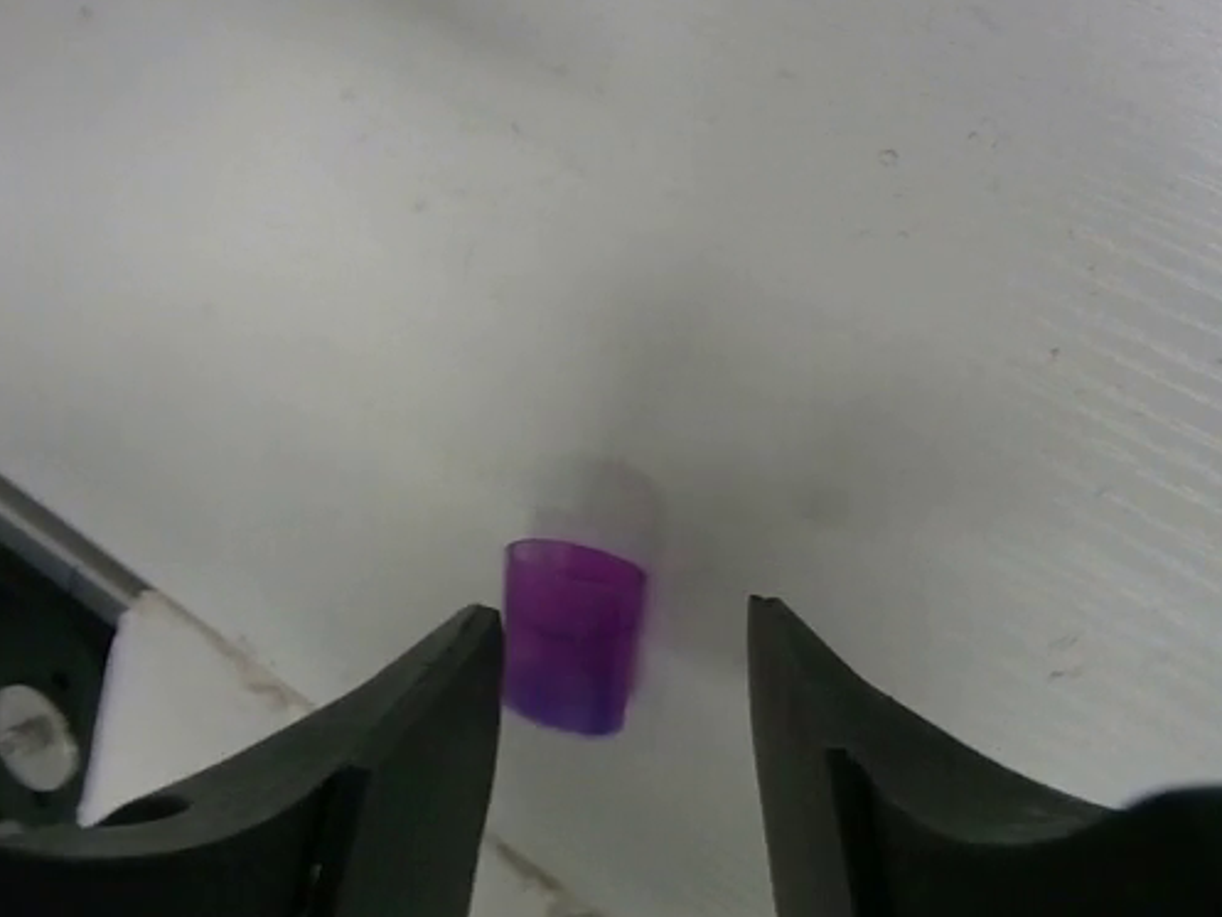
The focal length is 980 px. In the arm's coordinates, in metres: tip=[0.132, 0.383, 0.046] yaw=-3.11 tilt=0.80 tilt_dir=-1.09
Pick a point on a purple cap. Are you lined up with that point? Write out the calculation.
Purple cap: pixel (574, 598)
Where the gripper would land if lowered straight down: (691, 580)
Offset right in the image ≈ -0.017 m
Offset up in the image ≈ -0.001 m
Image right, in the arm's axes = (cos(yaw), sin(yaw)) = (cos(-3.11), sin(-3.11)) = (-1.000, -0.032)
Image up, in the arm's axes = (-sin(yaw), cos(yaw)) = (0.032, -1.000)
Move = offset right × image right + offset up × image up = -0.017 × (-1.000, -0.032) + (-0.001) × (0.032, -1.000) = (0.017, 0.002) m
New position = tip + move = (0.132, 0.383) + (0.017, 0.002) = (0.149, 0.385) m
Length of the move = √(0.017² + 0.002²) = 0.017 m
Lined up (within 0.02 m)? 0.017 < 0.02, so yes
